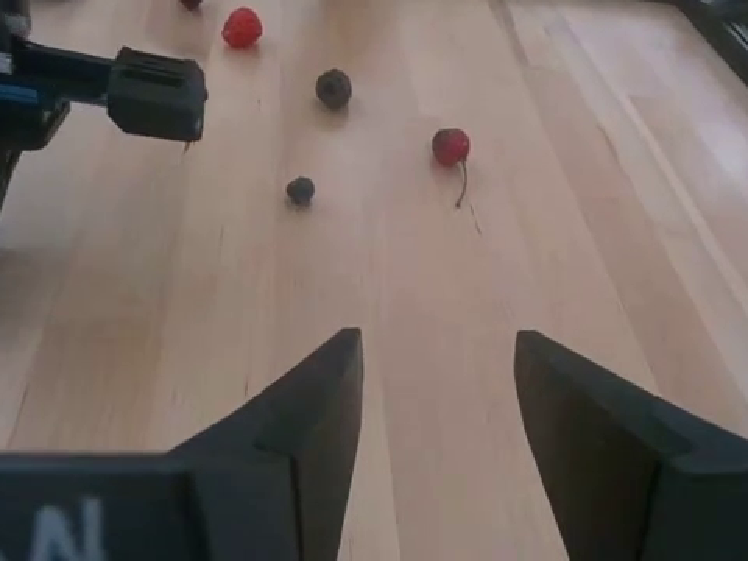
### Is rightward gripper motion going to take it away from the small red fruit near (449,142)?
nope

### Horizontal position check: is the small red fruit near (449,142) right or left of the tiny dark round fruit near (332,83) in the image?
right

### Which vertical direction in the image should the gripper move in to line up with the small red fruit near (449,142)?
up

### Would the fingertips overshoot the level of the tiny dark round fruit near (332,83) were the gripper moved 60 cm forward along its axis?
yep

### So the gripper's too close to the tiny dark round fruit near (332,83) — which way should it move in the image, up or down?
down

